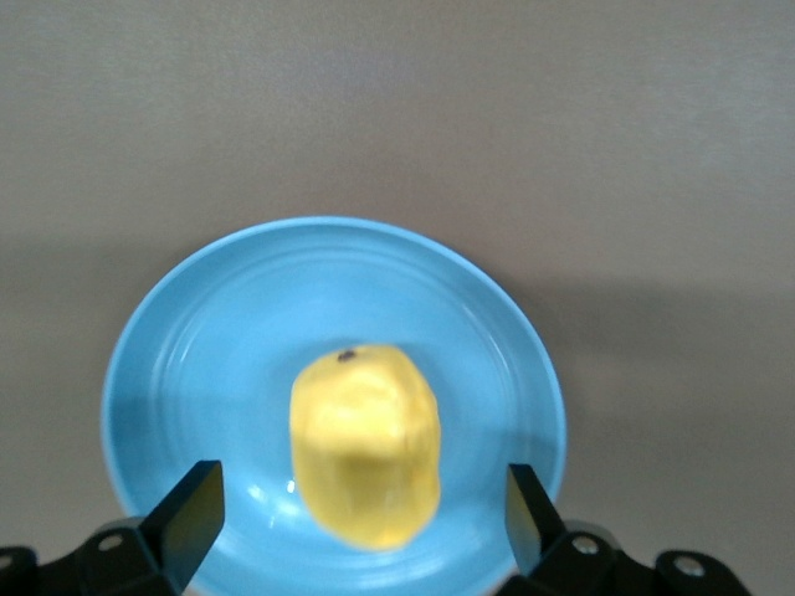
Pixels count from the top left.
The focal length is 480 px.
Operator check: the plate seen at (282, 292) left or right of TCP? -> left
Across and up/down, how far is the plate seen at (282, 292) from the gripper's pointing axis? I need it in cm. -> 4.0 cm to the left / 5.8 cm up
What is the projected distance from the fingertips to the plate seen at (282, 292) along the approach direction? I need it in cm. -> around 5.1 cm
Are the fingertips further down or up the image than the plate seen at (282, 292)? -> down
